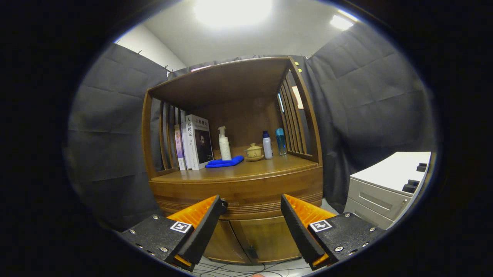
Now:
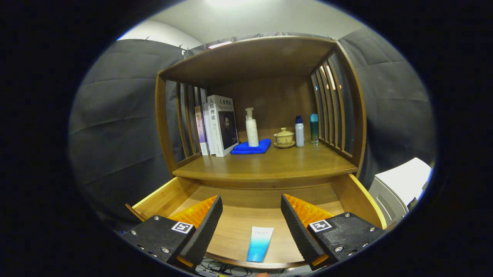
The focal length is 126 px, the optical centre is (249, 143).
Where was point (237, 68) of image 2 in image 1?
[211, 91]
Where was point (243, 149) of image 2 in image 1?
[216, 163]
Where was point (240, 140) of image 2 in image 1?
[215, 157]
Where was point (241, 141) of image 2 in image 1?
[216, 158]
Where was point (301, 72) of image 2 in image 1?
[268, 92]
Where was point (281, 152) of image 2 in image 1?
[252, 164]
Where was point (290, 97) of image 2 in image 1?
[259, 116]
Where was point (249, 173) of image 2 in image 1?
[219, 178]
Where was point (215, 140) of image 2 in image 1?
[191, 154]
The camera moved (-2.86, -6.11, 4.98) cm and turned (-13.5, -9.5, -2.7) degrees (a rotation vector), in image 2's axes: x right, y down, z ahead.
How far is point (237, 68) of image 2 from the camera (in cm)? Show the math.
Match in image 1: (211, 91)
Lens distortion: too large to triangulate
Estimated depth ≈ 39.4 cm
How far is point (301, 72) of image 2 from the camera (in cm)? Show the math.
Match in image 1: (268, 92)
Lens distortion: too large to triangulate
Estimated depth ≈ 45.3 cm
